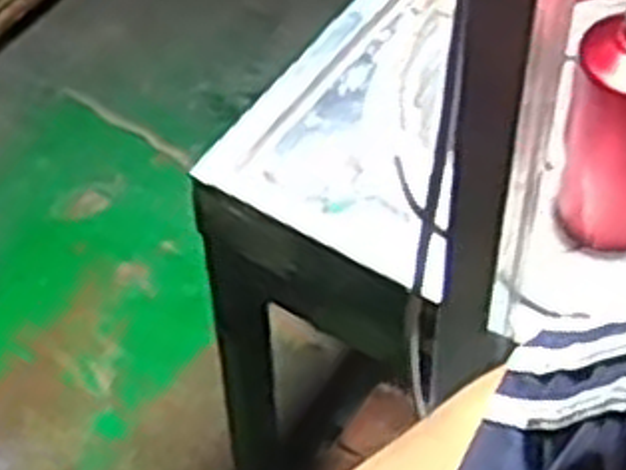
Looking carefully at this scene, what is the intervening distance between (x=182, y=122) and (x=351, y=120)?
0.917 meters

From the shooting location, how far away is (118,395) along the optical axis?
165.5 cm

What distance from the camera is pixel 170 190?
1844 mm

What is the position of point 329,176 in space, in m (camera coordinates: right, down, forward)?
(0.013, -0.045, 0.994)

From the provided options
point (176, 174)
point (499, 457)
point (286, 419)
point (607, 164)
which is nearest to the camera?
point (499, 457)

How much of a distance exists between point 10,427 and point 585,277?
35.66 inches

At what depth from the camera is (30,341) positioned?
5.460 feet

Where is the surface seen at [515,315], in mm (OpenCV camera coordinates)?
(148, 59, 938)

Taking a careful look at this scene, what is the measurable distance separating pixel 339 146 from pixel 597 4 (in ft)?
0.877

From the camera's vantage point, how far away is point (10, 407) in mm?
1623

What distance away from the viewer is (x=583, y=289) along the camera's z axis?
929 mm

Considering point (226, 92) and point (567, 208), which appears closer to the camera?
point (567, 208)

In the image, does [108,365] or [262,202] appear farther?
[108,365]

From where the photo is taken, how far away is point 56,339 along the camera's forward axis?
5.487ft

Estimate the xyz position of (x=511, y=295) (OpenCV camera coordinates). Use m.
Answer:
(0.144, 0.044, 0.934)

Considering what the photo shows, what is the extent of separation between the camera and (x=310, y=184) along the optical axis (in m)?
0.979

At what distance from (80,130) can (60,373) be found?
41.0cm

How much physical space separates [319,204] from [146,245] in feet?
2.773

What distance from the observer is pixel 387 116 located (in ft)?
3.577

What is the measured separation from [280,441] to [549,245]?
0.534m

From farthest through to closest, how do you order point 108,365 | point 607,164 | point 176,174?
point 176,174
point 108,365
point 607,164

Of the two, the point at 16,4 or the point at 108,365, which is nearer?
the point at 108,365

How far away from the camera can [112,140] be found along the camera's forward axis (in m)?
1.903
